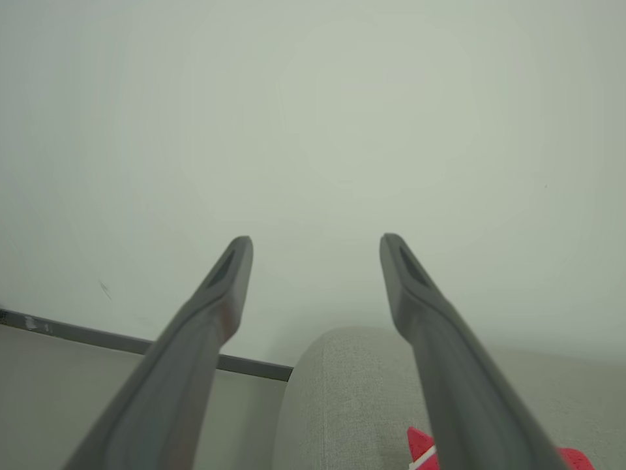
Operator: Give me the range from the camera to pixel 300,181.
Options: 18.5 in | 25.9 in | 36.3 in | 13.2 in
Robot: 25.9 in
Operator: how much further is pixel 585,369 than pixel 400,367 from the cam
Options: 3.5 in | 6.1 in
Robot: 3.5 in
Operator: What's the 3D distance pixel 400,367 to pixel 87,236?
Options: 47.5 in | 28.6 in
Robot: 28.6 in
Operator: Depth to pixel 87,236, please.
Options: 7.4 in | 28.4 in | 14.5 in | 3.8 in
Robot: 28.4 in
